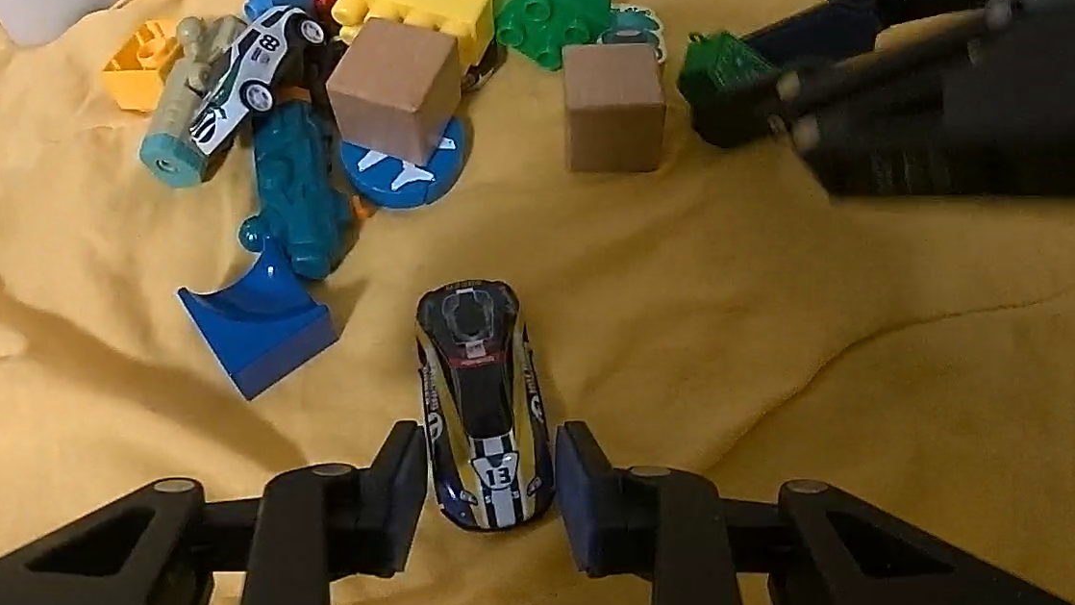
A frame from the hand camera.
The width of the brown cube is 1.1 in.
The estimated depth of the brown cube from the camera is 7.7 in.
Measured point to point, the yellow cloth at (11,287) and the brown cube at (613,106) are 7.8 in apart.
